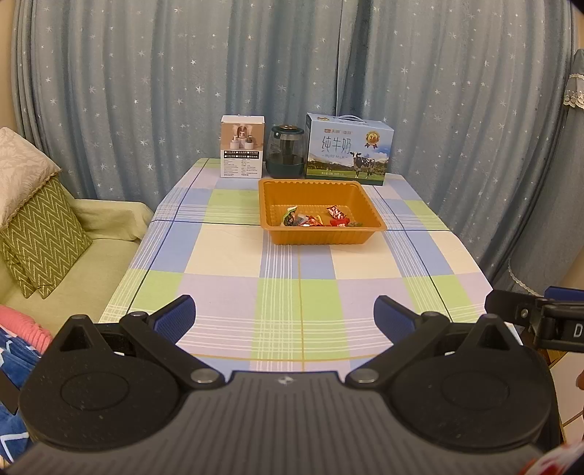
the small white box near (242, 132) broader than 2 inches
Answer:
yes
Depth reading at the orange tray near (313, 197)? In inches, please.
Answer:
28.4 inches
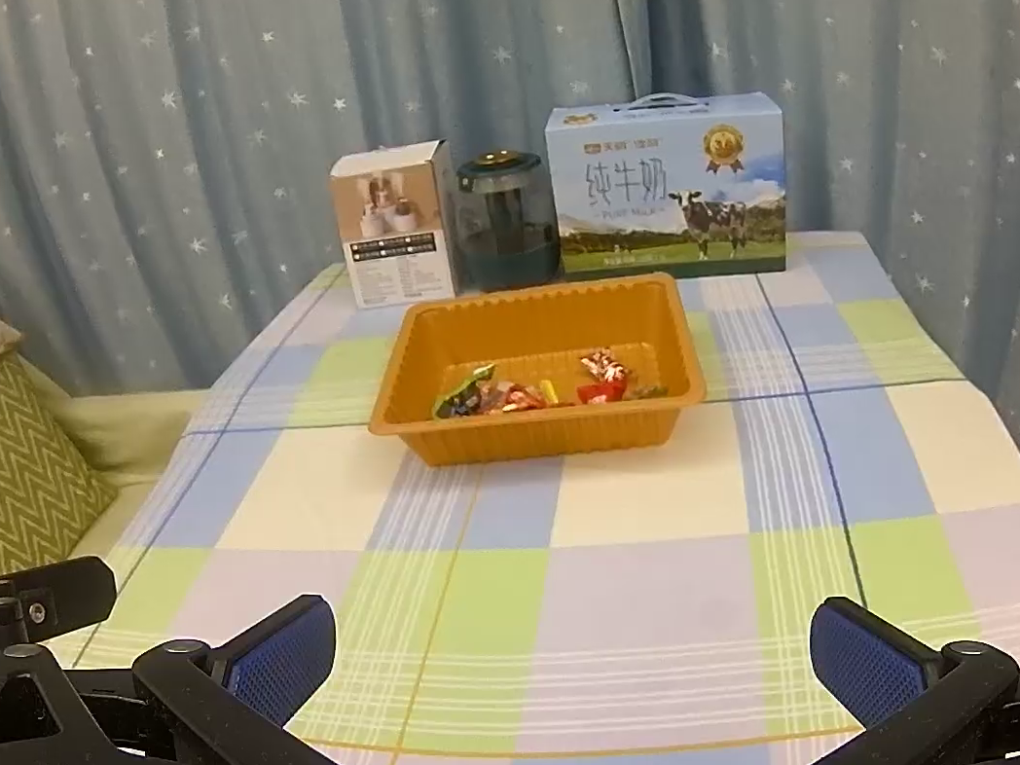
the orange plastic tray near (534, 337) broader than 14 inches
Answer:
no
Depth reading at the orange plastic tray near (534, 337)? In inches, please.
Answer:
29.1 inches
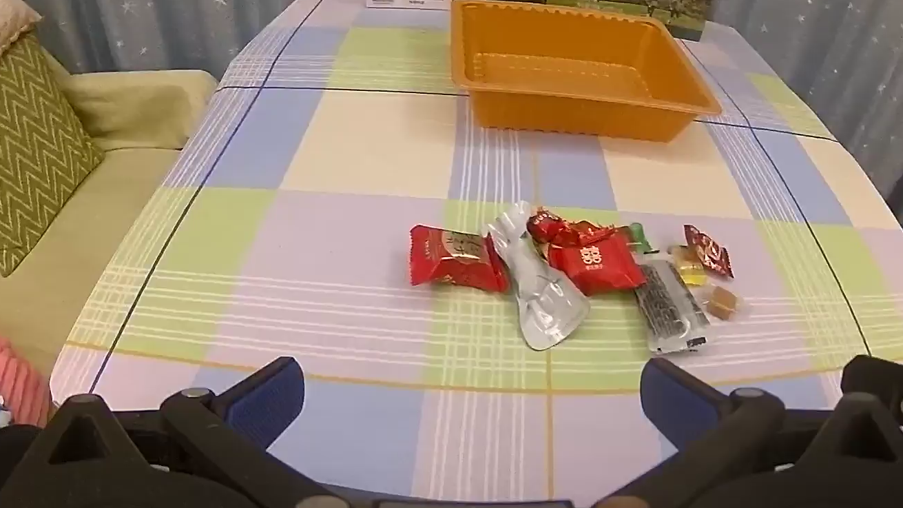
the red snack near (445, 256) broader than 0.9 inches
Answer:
yes
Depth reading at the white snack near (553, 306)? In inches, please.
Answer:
13.1 inches
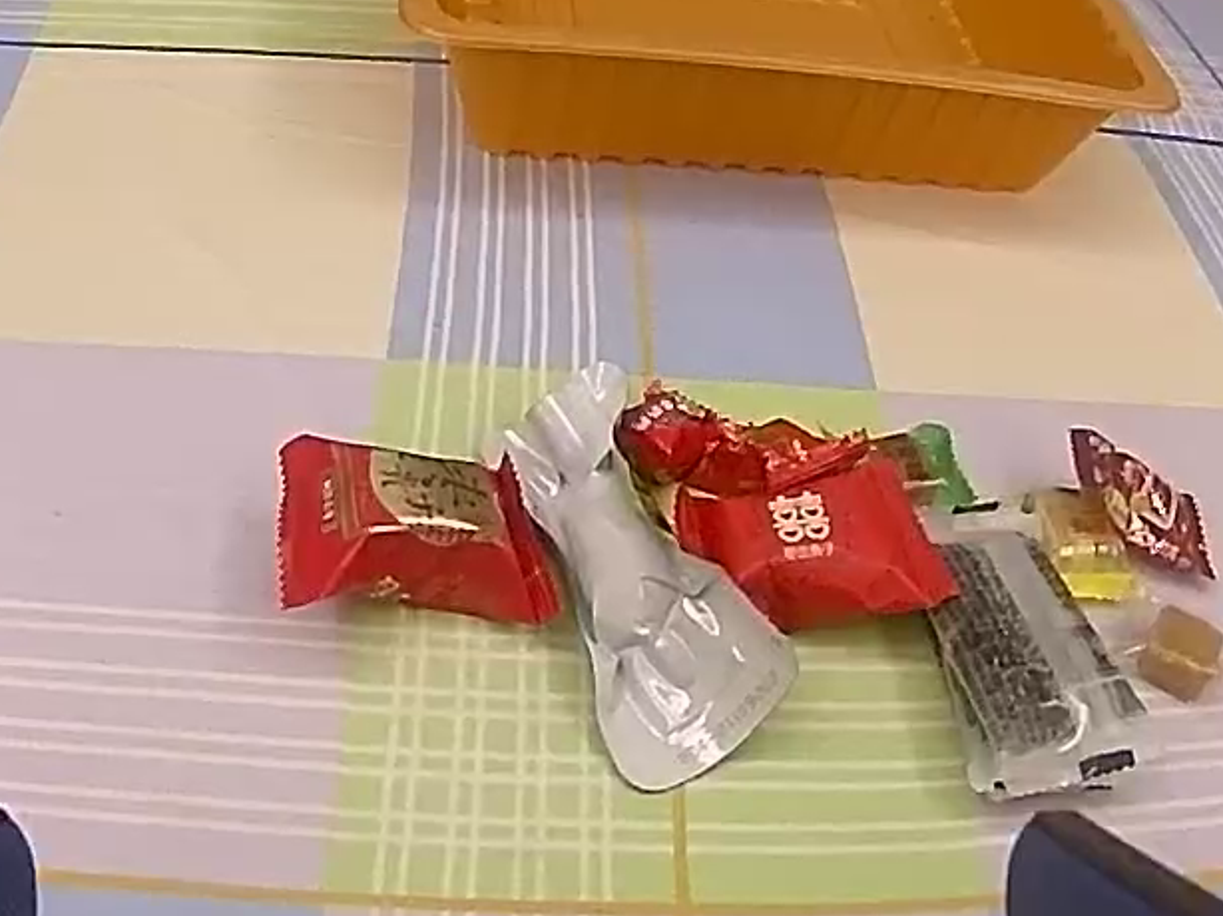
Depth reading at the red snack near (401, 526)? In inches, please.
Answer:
13.4 inches
